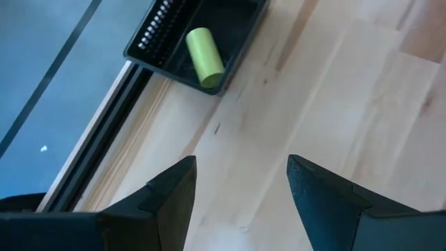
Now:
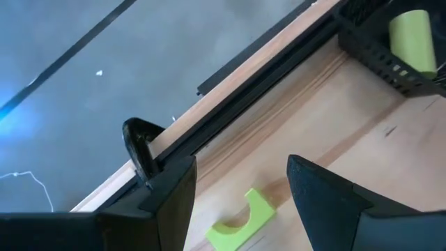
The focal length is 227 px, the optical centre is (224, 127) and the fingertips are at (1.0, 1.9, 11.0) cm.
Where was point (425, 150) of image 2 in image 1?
[247, 133]
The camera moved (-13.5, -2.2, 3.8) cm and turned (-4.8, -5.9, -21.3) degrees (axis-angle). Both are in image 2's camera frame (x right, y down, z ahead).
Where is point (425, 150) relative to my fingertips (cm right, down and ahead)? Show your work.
Same point in image 1: (247, 133)
Lens distortion: small
With the camera's turn undone = (247, 133) rotated by (4.8, 5.9, 21.3) degrees = (270, 127)
Parallax in x = 270 - 425 = -155 px
Pixels from centre = 270 - 224 = 46 px
Depth = (focal length * move right - pixels from centre * move ahead) / parallax = (227 * (-13.5) - 46 * 3.8) / (-155) = (-3064.5 - 174.8) / (-155) = -3239.3 / (-155) = 20.9 cm
Right of the camera ≈ 18.8 cm
Down from the camera ≈ 2.1 cm
Offset = (right, down, depth) - fingertips = (18.8, 2.1, 20.9) - (1.0, 1.9, 11.0) = (17.8, 0.2, 9.9) cm
Would closing now pinch that exact spot? no
